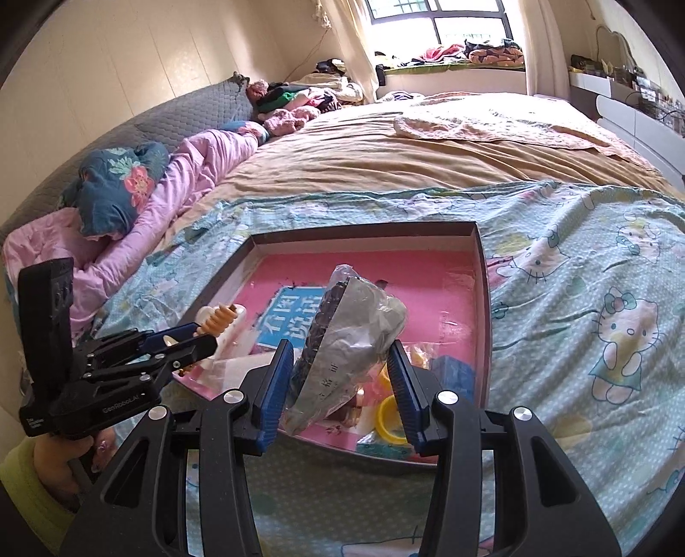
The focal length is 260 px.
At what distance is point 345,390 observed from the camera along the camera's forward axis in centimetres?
10.4

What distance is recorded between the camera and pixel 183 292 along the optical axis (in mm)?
392

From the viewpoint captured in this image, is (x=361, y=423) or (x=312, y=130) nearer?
(x=361, y=423)

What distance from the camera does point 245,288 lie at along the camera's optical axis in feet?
1.103

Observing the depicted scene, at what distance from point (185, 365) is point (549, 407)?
260 mm

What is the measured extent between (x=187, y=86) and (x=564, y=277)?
238.5 cm

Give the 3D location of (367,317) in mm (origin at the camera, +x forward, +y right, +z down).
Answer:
(107, 12, 14)

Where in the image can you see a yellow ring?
(390, 418)

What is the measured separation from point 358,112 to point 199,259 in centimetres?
116.7

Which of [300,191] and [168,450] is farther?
[300,191]

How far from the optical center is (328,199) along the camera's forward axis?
467mm

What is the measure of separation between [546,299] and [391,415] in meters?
0.168

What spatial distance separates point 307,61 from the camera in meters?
2.014

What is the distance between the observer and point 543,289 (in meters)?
0.190

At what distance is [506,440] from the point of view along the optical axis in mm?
58

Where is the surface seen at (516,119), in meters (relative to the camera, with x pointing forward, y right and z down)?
(0.576, 0.564, -0.521)

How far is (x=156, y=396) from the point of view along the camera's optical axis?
0.395ft

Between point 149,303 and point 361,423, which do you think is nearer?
point 361,423
